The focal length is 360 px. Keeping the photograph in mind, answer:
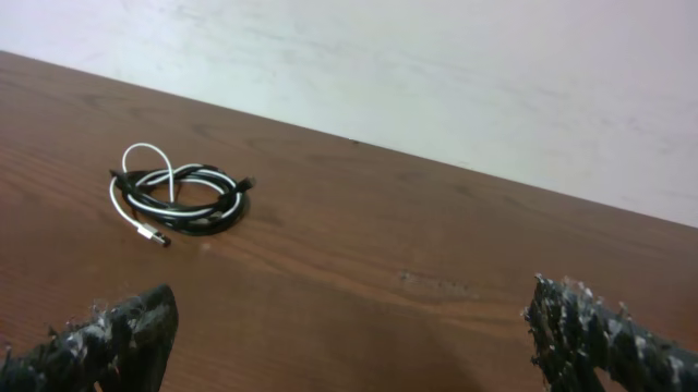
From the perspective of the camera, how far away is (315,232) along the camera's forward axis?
0.387 meters

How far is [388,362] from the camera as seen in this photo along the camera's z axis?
0.886ft

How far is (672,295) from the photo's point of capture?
403mm

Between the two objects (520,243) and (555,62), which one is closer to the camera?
(520,243)

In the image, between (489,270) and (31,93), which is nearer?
(489,270)

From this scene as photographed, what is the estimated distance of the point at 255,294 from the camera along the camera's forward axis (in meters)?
0.303

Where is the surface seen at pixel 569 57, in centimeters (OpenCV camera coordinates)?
(31.7, -19.4, 49.6)

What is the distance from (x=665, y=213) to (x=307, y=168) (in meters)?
0.586

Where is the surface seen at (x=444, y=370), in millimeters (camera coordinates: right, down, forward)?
(76, 136, 272)

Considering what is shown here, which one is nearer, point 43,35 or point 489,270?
point 489,270

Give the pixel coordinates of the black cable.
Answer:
[235, 201]

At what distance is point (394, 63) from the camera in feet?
1.796

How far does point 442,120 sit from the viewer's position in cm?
57.4

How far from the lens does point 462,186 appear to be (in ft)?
1.787

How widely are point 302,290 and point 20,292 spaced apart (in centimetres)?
21.5

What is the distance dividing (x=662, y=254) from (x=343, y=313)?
46.9 centimetres

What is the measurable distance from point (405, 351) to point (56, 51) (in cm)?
81.0

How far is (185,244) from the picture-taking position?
13.34 inches
